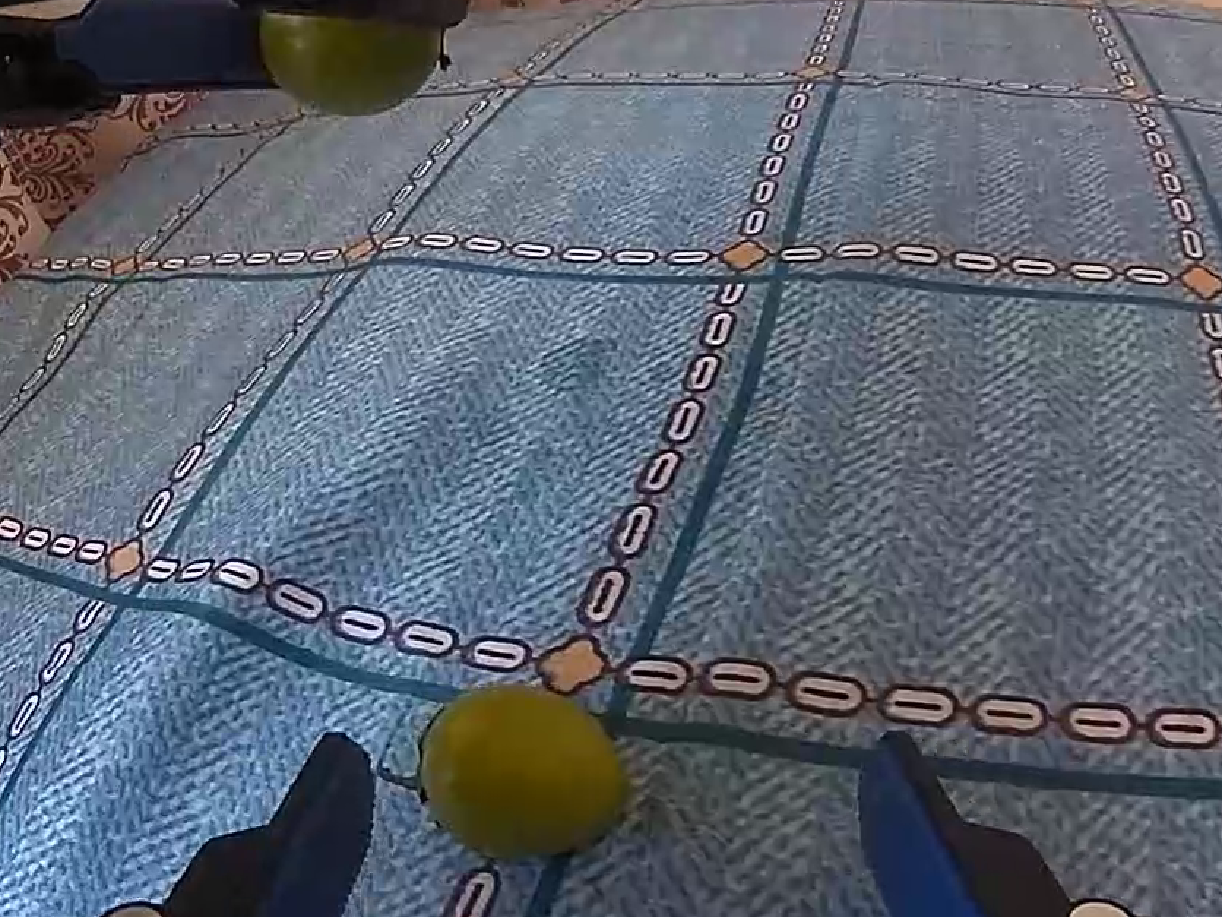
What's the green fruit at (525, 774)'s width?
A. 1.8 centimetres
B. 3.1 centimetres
B
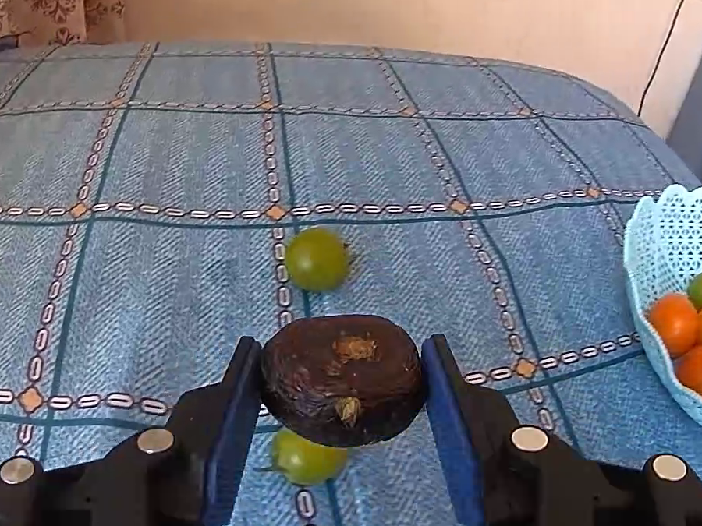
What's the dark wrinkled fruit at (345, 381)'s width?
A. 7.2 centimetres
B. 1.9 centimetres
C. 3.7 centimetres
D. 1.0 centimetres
C
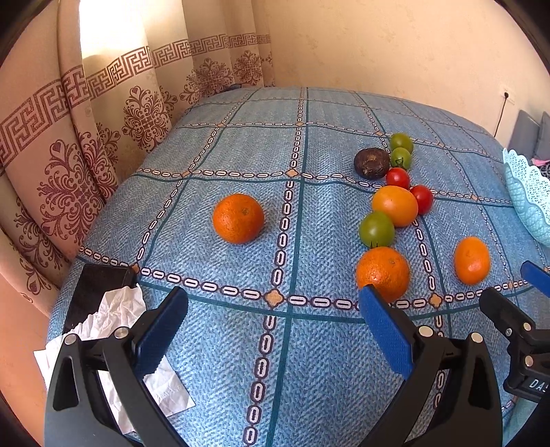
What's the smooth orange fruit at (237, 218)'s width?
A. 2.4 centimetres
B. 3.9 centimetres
B
